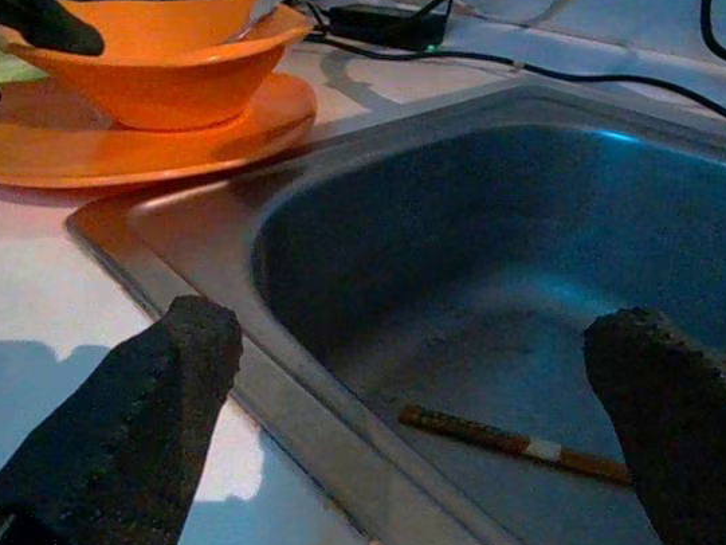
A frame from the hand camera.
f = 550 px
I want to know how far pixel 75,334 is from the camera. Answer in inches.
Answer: 7.6 inches
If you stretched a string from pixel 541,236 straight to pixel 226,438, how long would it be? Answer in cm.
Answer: 35.4 centimeters
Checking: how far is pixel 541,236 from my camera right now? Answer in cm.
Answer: 44.6 centimeters
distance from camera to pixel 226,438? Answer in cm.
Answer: 15.6 centimeters
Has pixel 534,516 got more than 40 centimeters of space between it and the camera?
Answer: no
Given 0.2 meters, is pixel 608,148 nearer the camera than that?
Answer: no
